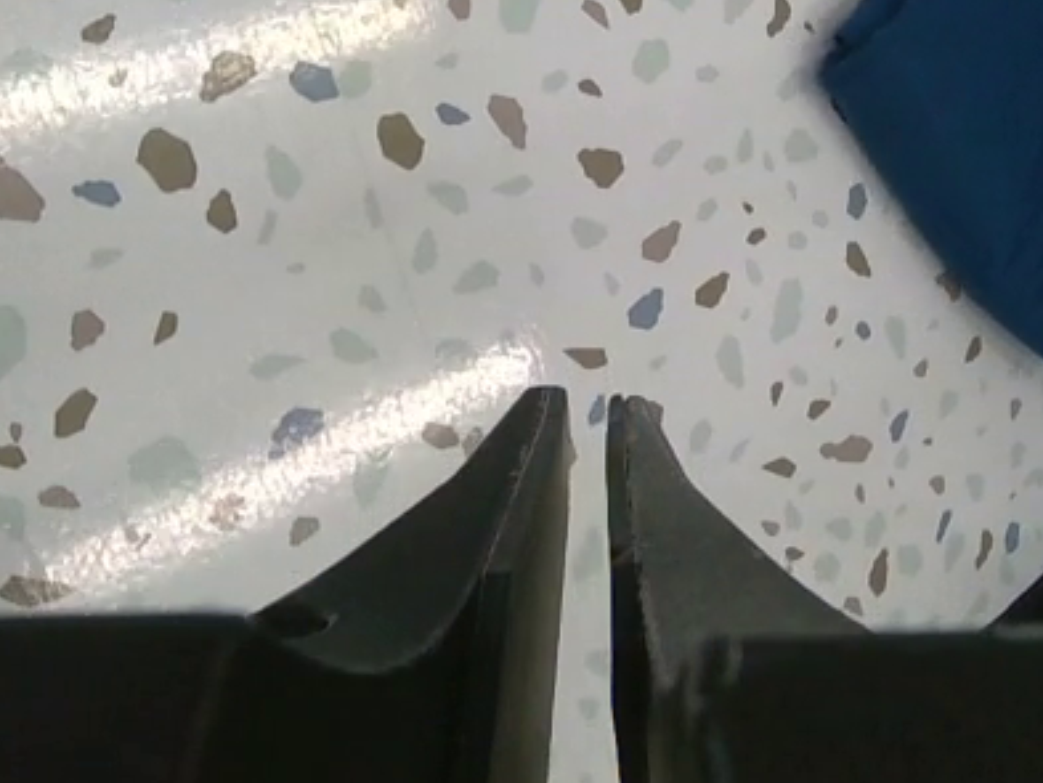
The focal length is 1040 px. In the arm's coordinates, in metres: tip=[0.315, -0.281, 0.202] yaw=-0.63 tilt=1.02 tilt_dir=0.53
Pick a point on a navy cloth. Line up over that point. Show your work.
Navy cloth: pixel (1012, 78)
Where the gripper would land: (256, 348)
Offset right in the picture ≈ 0.332 m
Offset up in the picture ≈ 0.118 m
Picture right, in the arm's axes = (cos(yaw), sin(yaw)) = (cos(-0.63), sin(-0.63)) = (0.808, -0.589)
Picture up, in the arm's axes = (-sin(yaw), cos(yaw)) = (0.589, 0.808)
Move = offset right × picture right + offset up × picture up = 0.332 × (0.808, -0.589) + 0.118 × (0.589, 0.808) = (0.338, -0.100) m
Target = tip + move = (0.315, -0.281) + (0.338, -0.100) = (0.653, -0.381) m
Distance to move = √(0.338² + (-0.100)²) = 0.352 m
Already lined up (within 0.02 m)? 0.352 ≥ 0.02, so no
